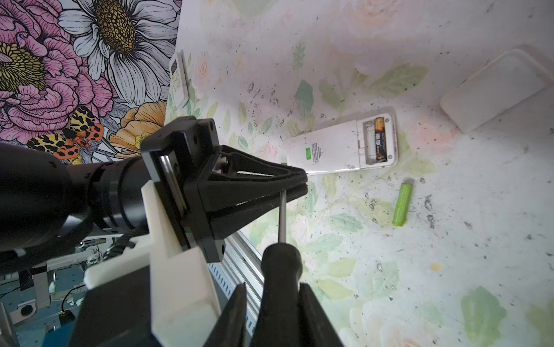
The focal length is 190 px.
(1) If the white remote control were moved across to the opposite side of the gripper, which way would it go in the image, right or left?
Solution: Left.
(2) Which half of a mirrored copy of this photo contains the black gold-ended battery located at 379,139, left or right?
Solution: Left.
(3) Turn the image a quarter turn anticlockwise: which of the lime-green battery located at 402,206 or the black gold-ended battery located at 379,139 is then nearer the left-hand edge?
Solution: The black gold-ended battery.
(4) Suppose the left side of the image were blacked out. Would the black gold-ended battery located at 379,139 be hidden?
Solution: No.
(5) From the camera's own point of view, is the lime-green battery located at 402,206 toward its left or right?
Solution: Right.
